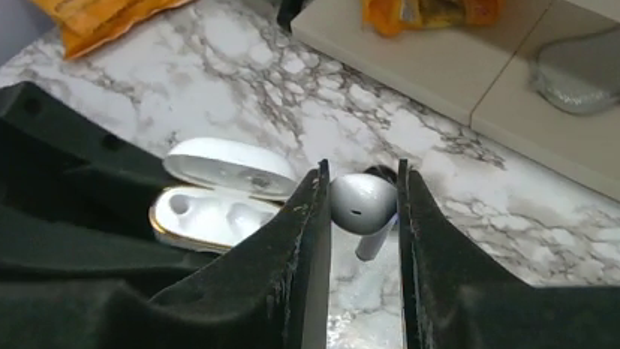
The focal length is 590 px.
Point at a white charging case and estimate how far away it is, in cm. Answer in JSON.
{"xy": [241, 180], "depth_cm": 23.0}
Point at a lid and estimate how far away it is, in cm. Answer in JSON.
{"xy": [204, 161], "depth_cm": 22.2}
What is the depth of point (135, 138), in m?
0.61
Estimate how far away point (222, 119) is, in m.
0.62
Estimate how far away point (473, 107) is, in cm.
57.8
